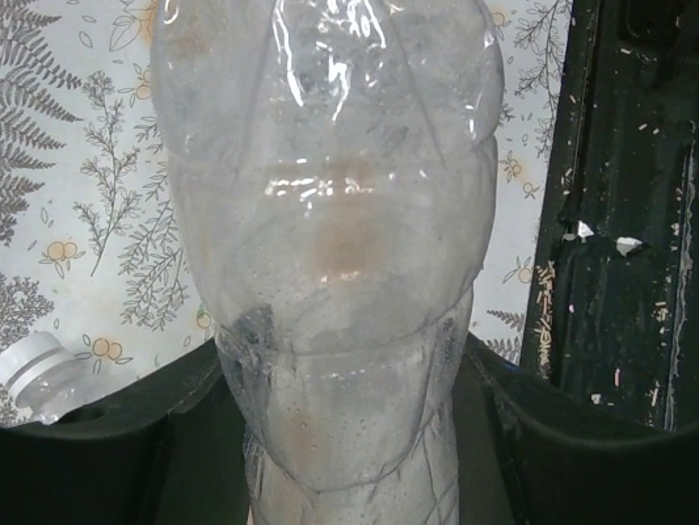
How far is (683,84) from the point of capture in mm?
313

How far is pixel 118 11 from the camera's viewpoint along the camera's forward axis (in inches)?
12.23

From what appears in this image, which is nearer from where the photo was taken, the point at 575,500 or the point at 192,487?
the point at 575,500

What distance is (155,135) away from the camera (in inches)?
11.84

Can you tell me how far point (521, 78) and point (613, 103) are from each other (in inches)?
2.37

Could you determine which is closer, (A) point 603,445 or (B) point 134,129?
(A) point 603,445

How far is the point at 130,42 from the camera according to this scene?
1.011 feet

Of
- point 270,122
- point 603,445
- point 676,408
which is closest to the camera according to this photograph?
point 603,445

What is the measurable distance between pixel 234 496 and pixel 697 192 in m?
0.314

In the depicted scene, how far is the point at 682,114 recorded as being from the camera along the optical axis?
311 millimetres

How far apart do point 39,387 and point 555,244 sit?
11.11 inches

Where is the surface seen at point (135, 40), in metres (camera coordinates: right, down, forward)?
(-0.129, -0.134, 0.308)

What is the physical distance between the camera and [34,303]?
0.287 meters

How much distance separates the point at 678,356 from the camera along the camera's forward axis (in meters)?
0.289

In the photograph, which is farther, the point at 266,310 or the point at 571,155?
the point at 571,155

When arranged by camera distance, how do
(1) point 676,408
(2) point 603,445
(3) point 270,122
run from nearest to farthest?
1. (2) point 603,445
2. (3) point 270,122
3. (1) point 676,408

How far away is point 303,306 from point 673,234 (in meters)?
0.303

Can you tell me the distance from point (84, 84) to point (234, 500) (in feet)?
0.916

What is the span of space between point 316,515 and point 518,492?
34mm

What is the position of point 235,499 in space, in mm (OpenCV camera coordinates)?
(-26, 54, 117)

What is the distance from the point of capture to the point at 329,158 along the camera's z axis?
2.81 inches

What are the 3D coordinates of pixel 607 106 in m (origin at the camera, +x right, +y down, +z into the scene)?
(0.160, -0.096, 0.313)

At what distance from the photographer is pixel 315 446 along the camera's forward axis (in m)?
0.081
